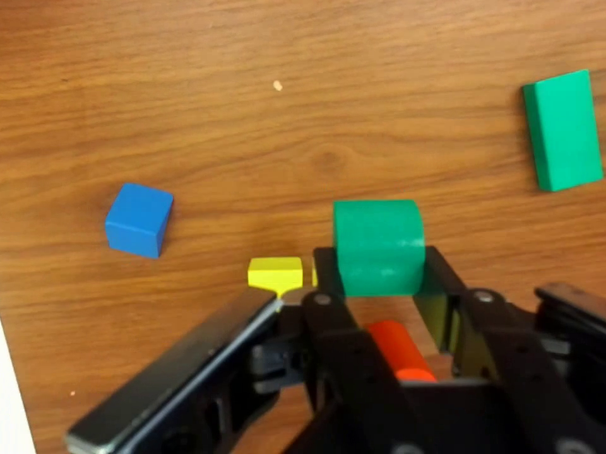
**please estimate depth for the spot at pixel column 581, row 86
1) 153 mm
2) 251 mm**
2

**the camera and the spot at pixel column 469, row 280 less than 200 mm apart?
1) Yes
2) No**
2

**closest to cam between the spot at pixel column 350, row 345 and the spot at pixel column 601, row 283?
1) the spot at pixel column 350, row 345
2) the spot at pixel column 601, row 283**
1

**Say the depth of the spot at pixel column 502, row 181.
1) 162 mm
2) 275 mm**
2

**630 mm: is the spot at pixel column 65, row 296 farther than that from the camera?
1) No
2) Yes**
1

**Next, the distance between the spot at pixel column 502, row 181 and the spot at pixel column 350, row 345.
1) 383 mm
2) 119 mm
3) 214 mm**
3

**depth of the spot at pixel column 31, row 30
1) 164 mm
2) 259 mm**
2

